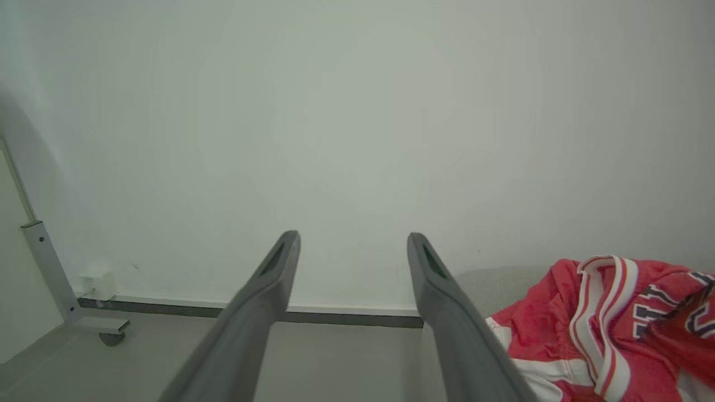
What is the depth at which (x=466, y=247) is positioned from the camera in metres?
0.704

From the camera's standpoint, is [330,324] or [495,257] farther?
[330,324]

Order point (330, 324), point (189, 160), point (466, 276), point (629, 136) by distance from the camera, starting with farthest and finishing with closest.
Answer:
point (330, 324) → point (189, 160) → point (629, 136) → point (466, 276)

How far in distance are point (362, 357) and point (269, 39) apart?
79.6 cm

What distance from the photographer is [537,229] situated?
0.664 meters

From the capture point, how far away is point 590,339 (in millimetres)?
212

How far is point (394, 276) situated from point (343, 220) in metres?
0.215

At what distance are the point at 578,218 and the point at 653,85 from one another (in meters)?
0.306

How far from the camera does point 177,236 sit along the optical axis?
0.793 metres

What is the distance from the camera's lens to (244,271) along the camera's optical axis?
0.811 metres

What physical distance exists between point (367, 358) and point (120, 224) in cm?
82.4

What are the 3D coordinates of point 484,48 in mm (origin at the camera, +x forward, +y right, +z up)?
(541, 257, 353)

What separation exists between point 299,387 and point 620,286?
658 mm

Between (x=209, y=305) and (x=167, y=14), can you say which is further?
(x=209, y=305)

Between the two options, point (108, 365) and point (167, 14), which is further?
point (108, 365)

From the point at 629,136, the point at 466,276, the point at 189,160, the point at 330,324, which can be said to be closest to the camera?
the point at 466,276

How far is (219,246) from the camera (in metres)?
0.788

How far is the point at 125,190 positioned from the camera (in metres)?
0.757

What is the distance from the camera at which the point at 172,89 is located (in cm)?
64.4

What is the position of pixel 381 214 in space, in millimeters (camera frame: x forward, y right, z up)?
(698, 62, 22)

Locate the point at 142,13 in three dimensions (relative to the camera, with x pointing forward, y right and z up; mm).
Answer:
(588, -489, 477)

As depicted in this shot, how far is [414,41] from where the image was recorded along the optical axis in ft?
1.813

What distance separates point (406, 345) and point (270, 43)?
82.1cm
